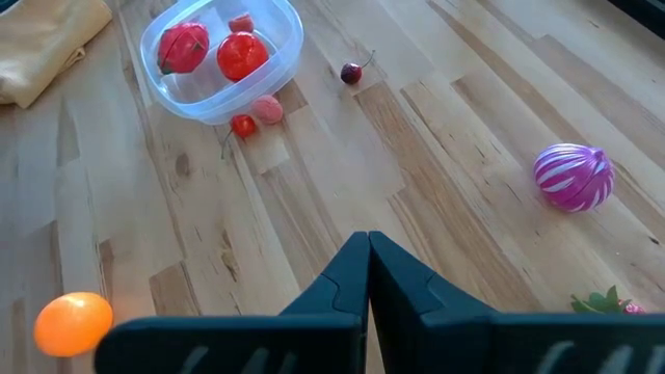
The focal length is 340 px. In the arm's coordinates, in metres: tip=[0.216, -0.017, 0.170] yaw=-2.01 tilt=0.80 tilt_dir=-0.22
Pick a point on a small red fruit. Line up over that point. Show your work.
Small red fruit: pixel (241, 24)
Spot straight below the gripper: (398, 303)
Gap right in the image ≈ -0.170 m
Gap up in the image ≈ 0.333 m
Image right, in the arm's axes = (cos(yaw), sin(yaw)) = (cos(-2.01), sin(-2.01)) = (-0.425, -0.905)
Image up, in the arm's axes = (-sin(yaw), cos(yaw)) = (0.905, -0.425)
Move = gap right × image right + gap up × image up = -0.170 × (-0.425, -0.905) + 0.333 × (0.905, -0.425) = (0.374, 0.012) m
Target = tip + move = (0.216, -0.017) + (0.374, 0.012) = (0.590, -0.005) m
Distance to move = √(0.374² + 0.012²) = 0.374 m
Lined up before the move (within 0.02 m)? 0.374 ≥ 0.02, so no
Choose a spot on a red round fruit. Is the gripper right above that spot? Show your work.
Red round fruit: pixel (241, 52)
Spot straight below the gripper: (398, 303)
Gap right in the image ≈ -0.149 m
Gap up in the image ≈ 0.259 m
Image right, in the arm's axes = (cos(yaw), sin(yaw)) = (cos(-2.01), sin(-2.01)) = (-0.425, -0.905)
Image up, in the arm's axes = (-sin(yaw), cos(yaw)) = (0.905, -0.425)
Move = gap right × image right + gap up × image up = -0.149 × (-0.425, -0.905) + 0.259 × (0.905, -0.425) = (0.298, 0.025) m
Target = tip + move = (0.216, -0.017) + (0.298, 0.025) = (0.514, 0.008) m
Distance to move = √(0.298² + 0.025²) = 0.299 m
Lined up (within 0.02 m)? 0.299 ≥ 0.02, so no
